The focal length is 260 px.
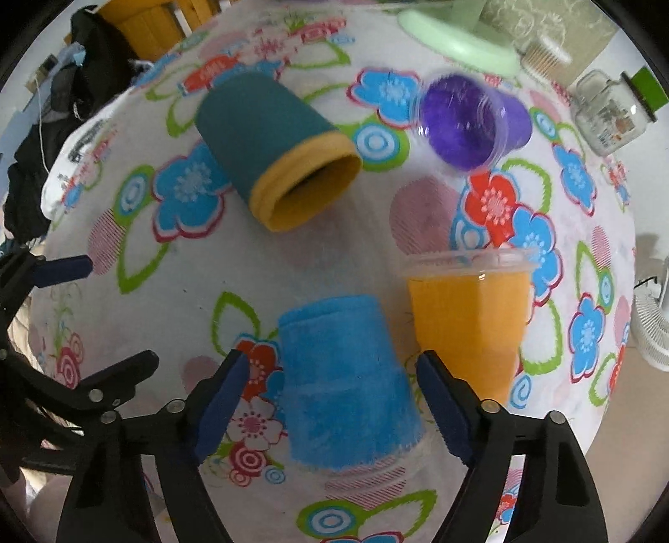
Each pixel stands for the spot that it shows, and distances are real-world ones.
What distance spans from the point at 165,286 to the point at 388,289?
6.04 inches

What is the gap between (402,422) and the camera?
0.298ft

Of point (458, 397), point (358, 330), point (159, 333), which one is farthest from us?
point (159, 333)

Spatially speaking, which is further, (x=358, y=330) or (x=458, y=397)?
(x=358, y=330)

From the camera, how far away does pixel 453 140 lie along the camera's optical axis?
157 mm

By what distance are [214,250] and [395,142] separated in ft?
0.493

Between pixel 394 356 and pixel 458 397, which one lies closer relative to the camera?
pixel 458 397

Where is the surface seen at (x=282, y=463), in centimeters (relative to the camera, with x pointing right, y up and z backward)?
(-3.5, -12.3, -14.5)

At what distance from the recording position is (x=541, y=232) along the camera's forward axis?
0.159 meters

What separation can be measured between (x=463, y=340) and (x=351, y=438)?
6.2 centimetres

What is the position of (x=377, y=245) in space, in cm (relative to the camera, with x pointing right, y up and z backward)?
(2.8, 2.5, -15.8)

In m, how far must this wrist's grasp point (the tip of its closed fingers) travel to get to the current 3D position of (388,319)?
0.045

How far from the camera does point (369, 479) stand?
14.3 cm

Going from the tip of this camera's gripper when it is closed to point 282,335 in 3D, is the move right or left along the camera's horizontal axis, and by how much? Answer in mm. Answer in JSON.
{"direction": "left", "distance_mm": 24}

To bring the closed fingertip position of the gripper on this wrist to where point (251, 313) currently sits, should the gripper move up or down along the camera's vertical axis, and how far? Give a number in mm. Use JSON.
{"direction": "up", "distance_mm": 19}

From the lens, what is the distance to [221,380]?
8.6 centimetres

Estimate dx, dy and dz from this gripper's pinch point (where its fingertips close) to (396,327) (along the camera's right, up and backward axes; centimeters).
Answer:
(3.8, 1.1, -2.4)

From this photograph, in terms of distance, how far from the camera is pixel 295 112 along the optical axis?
0.110 meters

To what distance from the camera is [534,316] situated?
0.153 metres

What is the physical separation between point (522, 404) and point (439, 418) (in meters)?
0.133

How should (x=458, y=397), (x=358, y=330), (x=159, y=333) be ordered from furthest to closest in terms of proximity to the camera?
1. (x=159, y=333)
2. (x=358, y=330)
3. (x=458, y=397)

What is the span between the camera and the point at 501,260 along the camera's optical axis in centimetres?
15.6

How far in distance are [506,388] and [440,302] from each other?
0.064 metres

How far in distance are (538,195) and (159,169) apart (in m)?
0.328

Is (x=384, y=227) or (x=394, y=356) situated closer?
(x=394, y=356)

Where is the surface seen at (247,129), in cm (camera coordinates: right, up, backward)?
(-4.4, 8.1, -11.0)

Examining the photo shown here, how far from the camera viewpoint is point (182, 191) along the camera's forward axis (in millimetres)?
163
